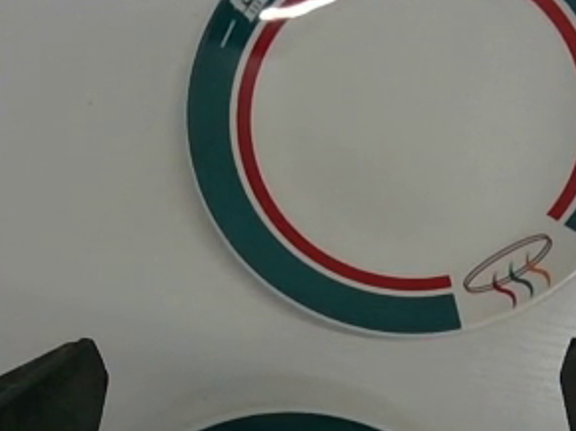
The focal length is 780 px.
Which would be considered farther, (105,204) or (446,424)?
(105,204)

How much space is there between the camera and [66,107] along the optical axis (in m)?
0.386

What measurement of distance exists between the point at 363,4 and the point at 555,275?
0.496ft

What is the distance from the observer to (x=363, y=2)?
362 mm

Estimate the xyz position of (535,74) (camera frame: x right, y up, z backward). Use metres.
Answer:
(0.110, 0.063, -0.340)

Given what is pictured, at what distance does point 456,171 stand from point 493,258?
42mm

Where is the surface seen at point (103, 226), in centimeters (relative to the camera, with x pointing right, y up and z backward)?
(-8.4, -0.5, -36.8)

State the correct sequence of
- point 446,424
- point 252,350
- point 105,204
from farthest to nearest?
point 105,204 → point 252,350 → point 446,424

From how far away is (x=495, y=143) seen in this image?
337 millimetres

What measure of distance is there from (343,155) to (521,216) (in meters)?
0.083

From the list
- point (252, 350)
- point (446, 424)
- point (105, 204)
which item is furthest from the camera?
point (105, 204)

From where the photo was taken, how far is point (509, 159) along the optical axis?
33.4 centimetres

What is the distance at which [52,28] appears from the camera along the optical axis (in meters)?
0.397

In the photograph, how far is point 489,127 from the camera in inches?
13.35

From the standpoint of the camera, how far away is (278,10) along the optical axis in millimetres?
364

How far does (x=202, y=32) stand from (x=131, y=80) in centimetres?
4.6

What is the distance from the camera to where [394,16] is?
1.174 ft

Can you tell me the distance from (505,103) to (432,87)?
0.033 m

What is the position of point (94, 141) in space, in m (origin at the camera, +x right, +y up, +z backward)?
(-0.091, 0.035, -0.379)

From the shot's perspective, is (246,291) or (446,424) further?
(246,291)

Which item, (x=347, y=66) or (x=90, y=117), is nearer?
(x=347, y=66)

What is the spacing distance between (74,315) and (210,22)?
5.78 inches

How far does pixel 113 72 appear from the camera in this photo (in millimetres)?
385
